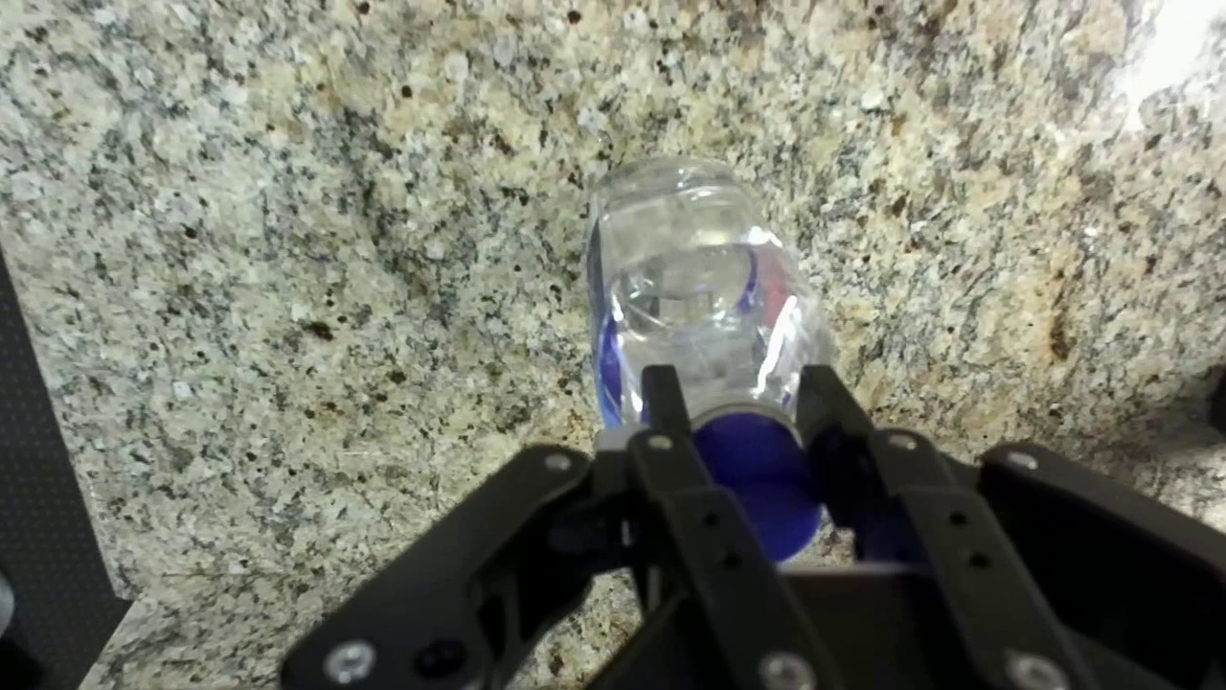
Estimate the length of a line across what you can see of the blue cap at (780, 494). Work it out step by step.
Real size ≈ 3.3 cm
Edge pixels: (723, 416), (813, 539)
Size in pixels = √((813 − 723)² + (539 − 416)²) = 152 px
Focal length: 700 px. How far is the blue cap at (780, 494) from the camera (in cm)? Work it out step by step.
Depth = focal length × real size ÷ size in pixels = 700 × 3.3 ÷ 152 = 15.2 cm
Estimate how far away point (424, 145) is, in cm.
30.0
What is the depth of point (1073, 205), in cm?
34.1
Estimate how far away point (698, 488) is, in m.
0.106
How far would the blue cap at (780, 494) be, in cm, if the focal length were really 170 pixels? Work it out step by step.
Depth = focal length × real size ÷ size in pixels = 170 × 3.3 ÷ 152 = 3.7 cm
